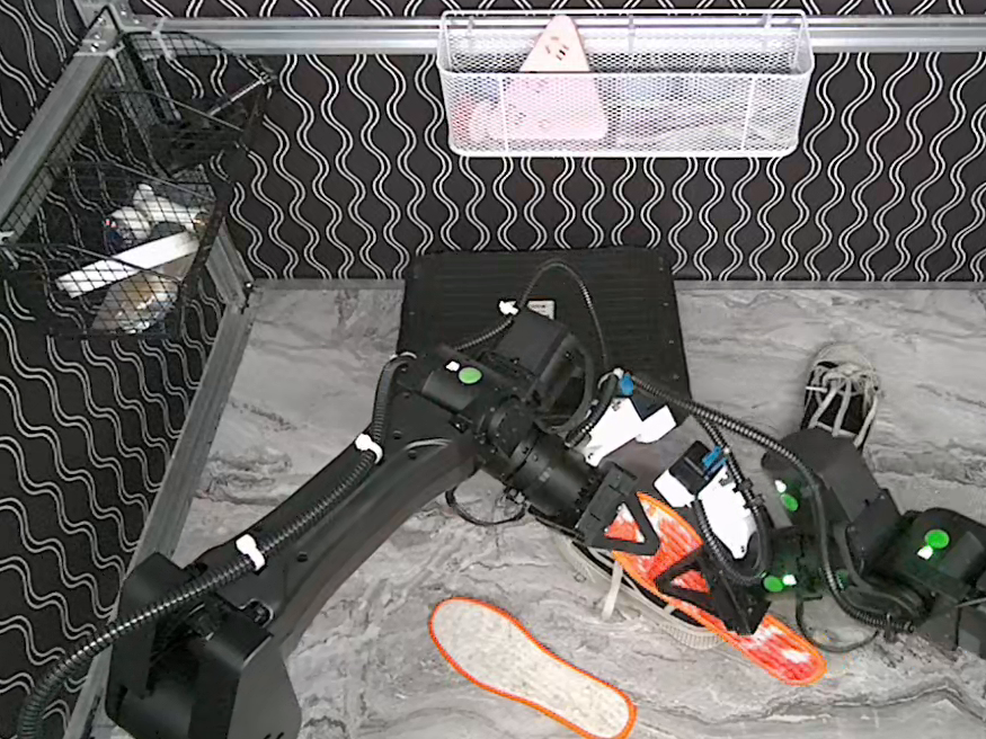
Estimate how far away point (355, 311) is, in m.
1.204
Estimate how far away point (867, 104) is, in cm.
104.9
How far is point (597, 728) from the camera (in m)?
0.836
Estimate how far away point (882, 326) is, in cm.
118.6
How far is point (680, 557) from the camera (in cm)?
72.8
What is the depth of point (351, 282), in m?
1.273
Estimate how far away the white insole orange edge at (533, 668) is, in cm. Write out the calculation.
Endpoints: (432, 611), (634, 726)
Actual size ~ 24.3 cm
Size in pixels = sqrt((634 - 432)**2 + (726 - 611)**2) = 232 px
Focal length ~ 840 px
Depth = focal length * actual size / size in pixels = 840 * 24.3 / 232 = 88.0 cm
